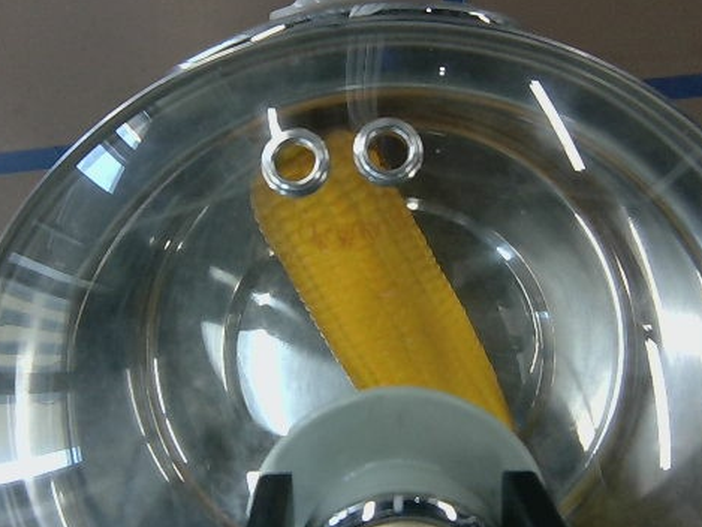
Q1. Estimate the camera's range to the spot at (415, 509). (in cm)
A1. 14 cm.

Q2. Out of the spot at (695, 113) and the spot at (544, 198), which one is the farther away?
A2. The spot at (695, 113).

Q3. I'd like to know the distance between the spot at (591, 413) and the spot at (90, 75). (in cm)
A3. 26 cm.

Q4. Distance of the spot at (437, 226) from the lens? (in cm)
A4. 28 cm.

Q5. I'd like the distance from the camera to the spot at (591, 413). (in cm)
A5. 28 cm.

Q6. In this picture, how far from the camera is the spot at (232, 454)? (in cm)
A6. 28 cm.

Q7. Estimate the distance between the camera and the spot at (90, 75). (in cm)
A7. 31 cm.

